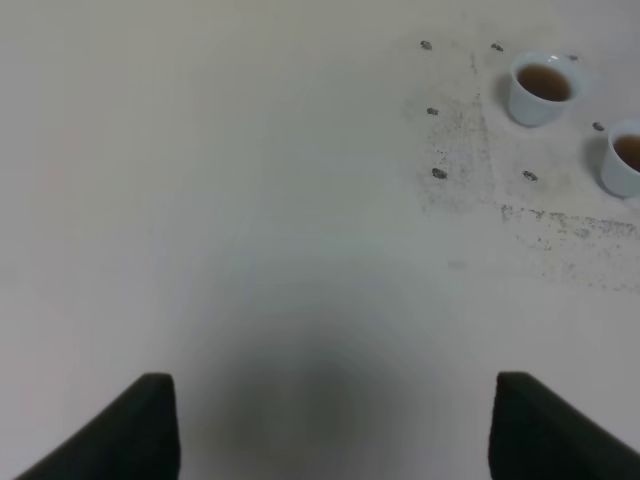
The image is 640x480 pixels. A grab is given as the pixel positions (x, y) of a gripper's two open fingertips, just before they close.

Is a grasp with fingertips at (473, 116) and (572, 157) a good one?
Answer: No

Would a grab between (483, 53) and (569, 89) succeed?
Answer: No

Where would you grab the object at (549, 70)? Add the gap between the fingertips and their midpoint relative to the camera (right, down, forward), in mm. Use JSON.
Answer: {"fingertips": [[490, 79], [577, 120]], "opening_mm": 84, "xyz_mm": [196, -108, 454]}

